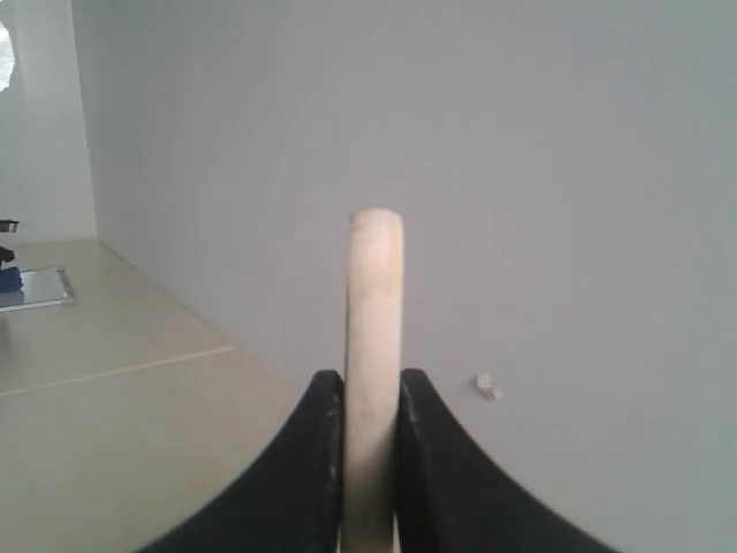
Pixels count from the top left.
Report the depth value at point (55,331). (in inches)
Roughly 37.7 inches.

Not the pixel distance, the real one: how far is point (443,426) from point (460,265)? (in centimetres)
Estimated: 32.8 centimetres.

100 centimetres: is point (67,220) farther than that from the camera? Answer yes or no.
yes

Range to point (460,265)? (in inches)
The camera is 16.3 inches from point (460,265).

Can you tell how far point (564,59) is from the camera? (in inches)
Looks like 12.6 inches.

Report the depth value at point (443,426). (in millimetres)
It's roughly 92 millimetres from the lens.

